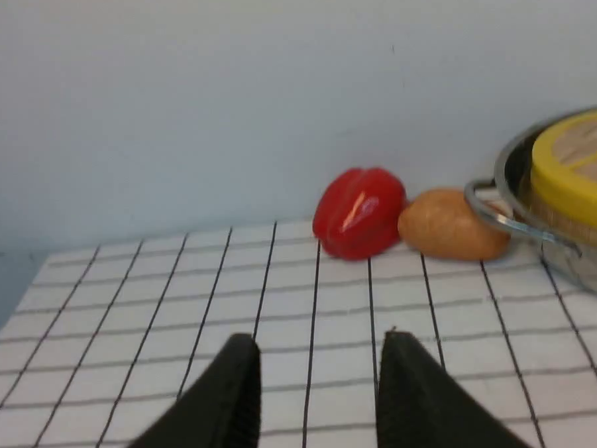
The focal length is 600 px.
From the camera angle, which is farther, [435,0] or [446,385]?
[435,0]

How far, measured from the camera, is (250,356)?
0.338ft

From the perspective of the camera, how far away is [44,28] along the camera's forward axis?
18.21 inches

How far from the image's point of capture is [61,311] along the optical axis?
506 millimetres

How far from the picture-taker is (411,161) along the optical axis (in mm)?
541

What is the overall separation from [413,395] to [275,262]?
1.413 feet

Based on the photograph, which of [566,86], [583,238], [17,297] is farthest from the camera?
[17,297]

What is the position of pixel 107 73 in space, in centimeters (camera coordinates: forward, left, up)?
(48.5, 15.3, 12.1)

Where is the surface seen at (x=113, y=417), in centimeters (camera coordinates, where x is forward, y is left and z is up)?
(39.9, 12.2, -12.8)

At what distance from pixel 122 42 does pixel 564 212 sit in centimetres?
35.0

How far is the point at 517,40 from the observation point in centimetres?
47.1

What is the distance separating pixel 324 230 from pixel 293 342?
105 millimetres

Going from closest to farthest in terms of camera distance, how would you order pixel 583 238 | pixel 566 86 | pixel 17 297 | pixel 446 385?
pixel 446 385 → pixel 583 238 → pixel 566 86 → pixel 17 297

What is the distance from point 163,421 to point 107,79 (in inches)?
17.73

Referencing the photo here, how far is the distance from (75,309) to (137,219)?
107 mm

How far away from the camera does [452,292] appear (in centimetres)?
45.1

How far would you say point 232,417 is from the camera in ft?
0.281

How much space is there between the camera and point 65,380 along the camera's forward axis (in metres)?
0.435

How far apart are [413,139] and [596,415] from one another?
270 mm

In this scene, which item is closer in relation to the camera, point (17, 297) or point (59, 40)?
point (59, 40)

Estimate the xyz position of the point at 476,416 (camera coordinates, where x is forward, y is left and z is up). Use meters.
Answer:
(0.084, -0.025, -0.027)

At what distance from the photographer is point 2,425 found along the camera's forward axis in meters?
0.406

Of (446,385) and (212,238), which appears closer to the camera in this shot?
(446,385)
